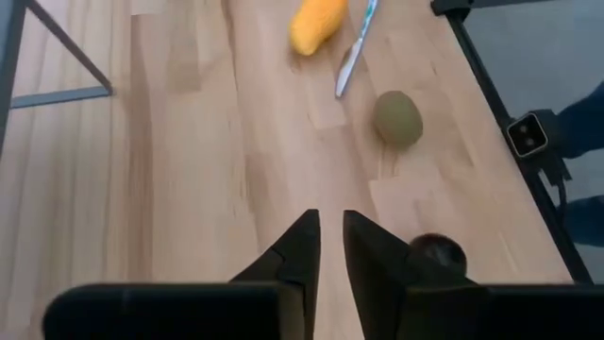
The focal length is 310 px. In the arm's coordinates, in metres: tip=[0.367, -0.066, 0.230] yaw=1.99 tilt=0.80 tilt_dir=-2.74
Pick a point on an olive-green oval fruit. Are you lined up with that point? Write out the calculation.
Olive-green oval fruit: at (397, 117)
Spot straight below the gripper: (311, 289)
Offset right in the image: about 0.100 m
Offset up in the image: about 0.183 m
Image right, in the arm's axes = (cos(yaw), sin(yaw)) = (cos(1.99), sin(1.99)) = (-0.407, 0.913)
Image up, in the arm's axes = (-sin(yaw), cos(yaw)) = (-0.913, -0.407)
Move = offset right * image right + offset up * image up = 0.100 * (-0.407, 0.913) + 0.183 * (-0.913, -0.407) = (-0.208, 0.017) m
New position = tip + move = (0.367, -0.066) + (-0.208, 0.017) = (0.159, -0.049) m
Distance to move = sqrt((-0.208)^2 + 0.017^2) = 0.209 m
Lined up (within 0.02 m)? 0.209 >= 0.02, so no
